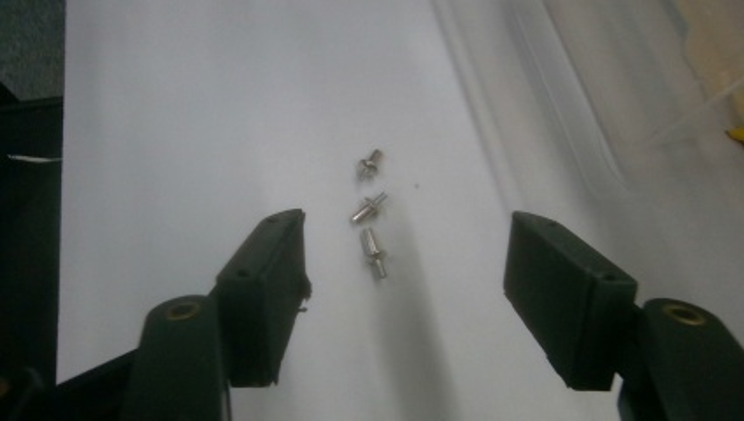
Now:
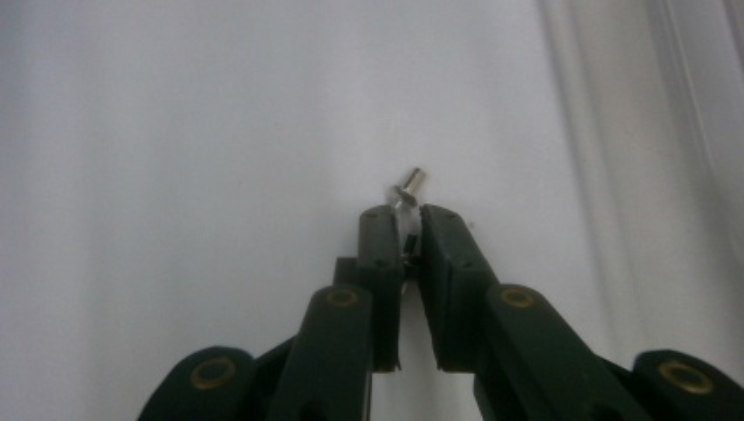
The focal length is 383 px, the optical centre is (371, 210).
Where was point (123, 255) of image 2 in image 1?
[164, 233]
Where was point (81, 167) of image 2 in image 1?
[133, 173]
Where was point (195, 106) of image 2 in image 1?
[219, 129]
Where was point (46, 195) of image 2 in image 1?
[105, 194]
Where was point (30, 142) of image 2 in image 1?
[95, 158]
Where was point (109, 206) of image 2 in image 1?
[153, 199]
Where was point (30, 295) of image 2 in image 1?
[89, 268]
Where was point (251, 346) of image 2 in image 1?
hidden
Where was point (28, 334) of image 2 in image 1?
[86, 297]
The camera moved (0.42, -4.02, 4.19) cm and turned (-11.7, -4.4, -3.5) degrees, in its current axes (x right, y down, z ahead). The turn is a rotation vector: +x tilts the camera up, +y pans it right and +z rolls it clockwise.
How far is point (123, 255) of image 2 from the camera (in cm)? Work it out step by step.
Same point in image 1: (164, 233)
Lens distortion: small
Without the rotation = (164, 233) rotated by (11.7, 4.4, 3.5) degrees = (200, 143)
Disparity in y = 143 - 255 = -112 px
Pixels from centre = 143 - 210 = -67 px
Depth = (focal length · move down - pixels from centre · move ahead) / disparity = (383 · (-4.02) - (-67) · 4.19) / (-112) = (-1539.66 - (-280.73)) / (-112) = -1258.93 / (-112) = 11.2 cm
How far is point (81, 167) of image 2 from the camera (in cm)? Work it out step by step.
Same point in image 1: (133, 173)
Lens distortion: small
Without the rotation = (133, 173) rotated by (11.7, 4.4, 3.5) degrees = (168, 81)
Disparity in x = 168 - 81 = 87 px
Pixels from centre = 168 - 371 = -203 px
Depth = (focal length · move right - pixels from centre · move ahead) / disparity = (383 · 0.42 - (-203) · 4.19) / 87 = (160.86 - (-850.57)) / 87 = 1011.43 / 87 = 11.6 cm
